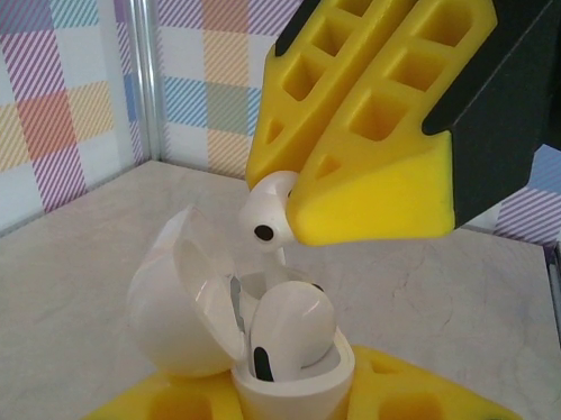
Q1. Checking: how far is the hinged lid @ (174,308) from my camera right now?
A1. 6.1cm

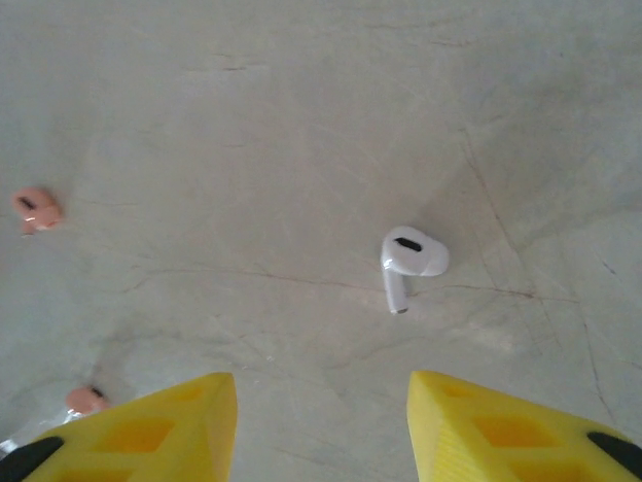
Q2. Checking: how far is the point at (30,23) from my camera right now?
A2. 16.9cm

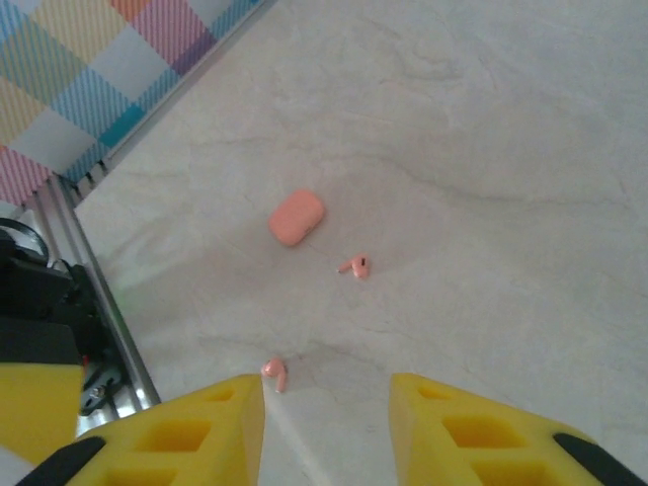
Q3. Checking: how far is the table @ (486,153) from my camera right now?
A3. 37.5cm

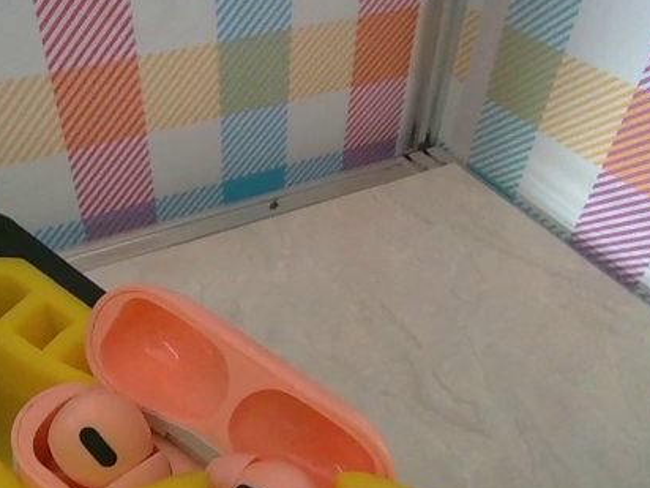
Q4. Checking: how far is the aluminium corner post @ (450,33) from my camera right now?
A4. 78.2cm

